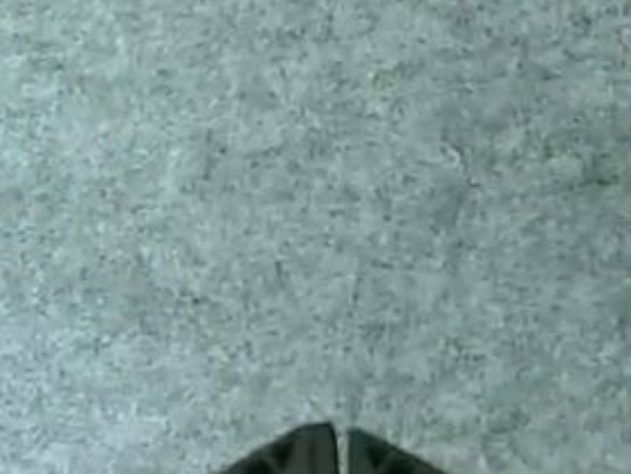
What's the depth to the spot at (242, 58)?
about 244 mm
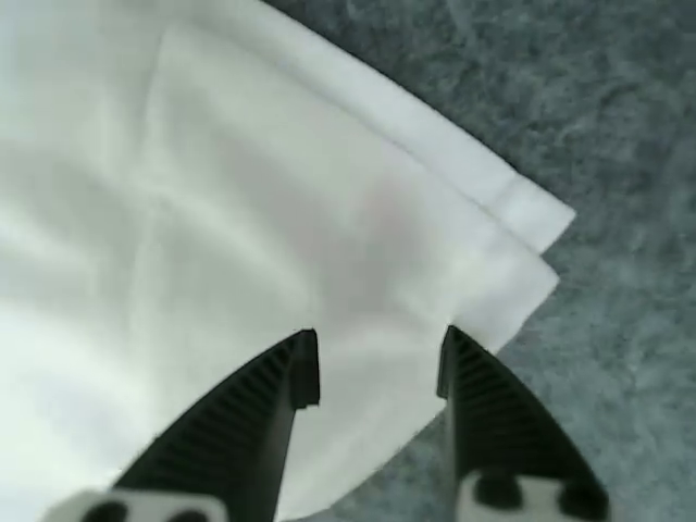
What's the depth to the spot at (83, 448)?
about 170 mm
